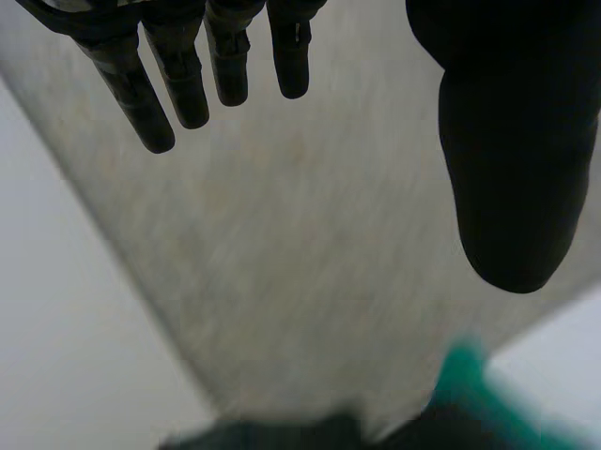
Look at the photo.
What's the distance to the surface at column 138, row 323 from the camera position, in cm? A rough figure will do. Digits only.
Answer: 53
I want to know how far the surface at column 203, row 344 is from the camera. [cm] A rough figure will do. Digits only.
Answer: 54
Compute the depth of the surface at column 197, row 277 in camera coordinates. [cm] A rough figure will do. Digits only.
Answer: 54
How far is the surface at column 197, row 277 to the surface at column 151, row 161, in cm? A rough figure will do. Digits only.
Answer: 18
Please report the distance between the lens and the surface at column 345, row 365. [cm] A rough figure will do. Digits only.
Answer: 54
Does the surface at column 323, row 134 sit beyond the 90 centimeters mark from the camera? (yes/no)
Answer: No.
